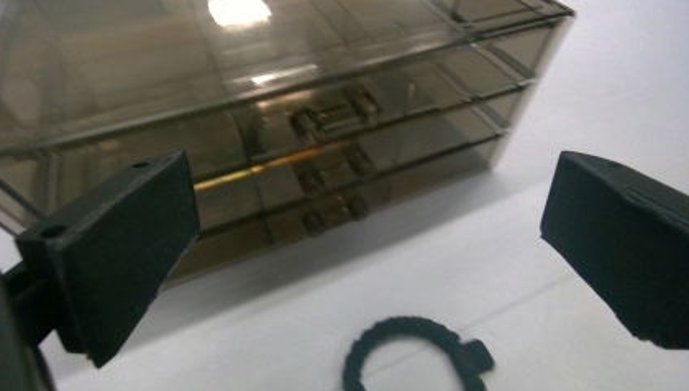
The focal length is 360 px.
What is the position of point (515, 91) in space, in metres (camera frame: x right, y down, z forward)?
(0.088, -0.053, 0.181)

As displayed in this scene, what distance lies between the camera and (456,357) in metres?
0.161

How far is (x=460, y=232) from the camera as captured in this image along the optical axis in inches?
8.07

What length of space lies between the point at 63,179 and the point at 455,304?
0.172 m

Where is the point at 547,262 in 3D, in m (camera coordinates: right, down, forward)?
(0.111, 0.037, 0.195)

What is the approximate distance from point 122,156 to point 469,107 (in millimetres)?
153

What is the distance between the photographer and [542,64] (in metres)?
0.176

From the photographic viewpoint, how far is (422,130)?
17.4 centimetres

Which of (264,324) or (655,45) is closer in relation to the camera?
(264,324)

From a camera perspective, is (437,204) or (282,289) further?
(437,204)

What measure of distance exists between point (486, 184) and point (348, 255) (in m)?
0.101

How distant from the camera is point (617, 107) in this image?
27.8 cm

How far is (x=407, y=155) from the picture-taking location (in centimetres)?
18.4

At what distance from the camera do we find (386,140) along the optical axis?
16.7 centimetres

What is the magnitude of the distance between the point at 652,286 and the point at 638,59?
361 mm

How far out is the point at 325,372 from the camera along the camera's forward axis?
16.0 cm

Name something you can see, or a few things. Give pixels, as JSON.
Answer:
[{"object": "black ring", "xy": [415, 358]}]

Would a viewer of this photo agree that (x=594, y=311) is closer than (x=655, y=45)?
Yes
